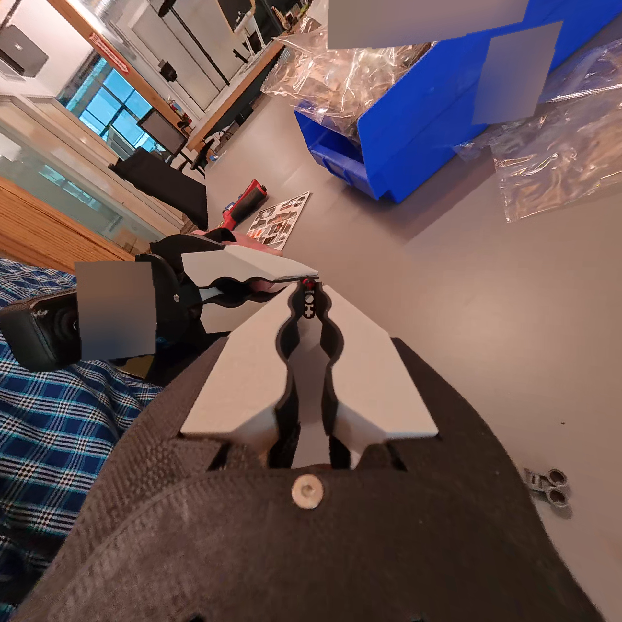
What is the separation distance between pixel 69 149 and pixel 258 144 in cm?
448.4

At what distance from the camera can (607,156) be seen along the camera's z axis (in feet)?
0.594

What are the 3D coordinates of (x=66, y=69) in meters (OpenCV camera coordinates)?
(-3.747, -3.707, 4.005)

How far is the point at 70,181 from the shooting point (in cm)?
339.1

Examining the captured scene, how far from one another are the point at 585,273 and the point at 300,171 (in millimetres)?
483

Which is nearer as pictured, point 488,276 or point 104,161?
point 488,276

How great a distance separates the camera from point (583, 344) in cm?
14.2

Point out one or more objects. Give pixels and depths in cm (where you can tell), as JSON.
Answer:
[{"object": "sticker sheet", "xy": [279, 220], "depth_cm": 46.6}, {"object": "grey connector", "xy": [550, 491], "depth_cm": 11.9}, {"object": "blue bin", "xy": [420, 134], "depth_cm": 24.4}, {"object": "black beam", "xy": [309, 303]}]

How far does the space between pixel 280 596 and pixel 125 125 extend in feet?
22.874

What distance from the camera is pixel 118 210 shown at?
3774mm

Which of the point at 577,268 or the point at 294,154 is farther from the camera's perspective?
the point at 294,154

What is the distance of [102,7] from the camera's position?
412.1 cm

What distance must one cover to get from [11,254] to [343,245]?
0.502m

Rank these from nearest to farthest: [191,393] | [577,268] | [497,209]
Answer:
1. [191,393]
2. [577,268]
3. [497,209]

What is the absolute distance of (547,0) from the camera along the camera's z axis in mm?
208

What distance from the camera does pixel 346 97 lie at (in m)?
0.278

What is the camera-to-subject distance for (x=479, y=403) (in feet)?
0.515

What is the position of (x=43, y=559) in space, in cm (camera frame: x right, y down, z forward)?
(-15.6, 14.5, 15.2)
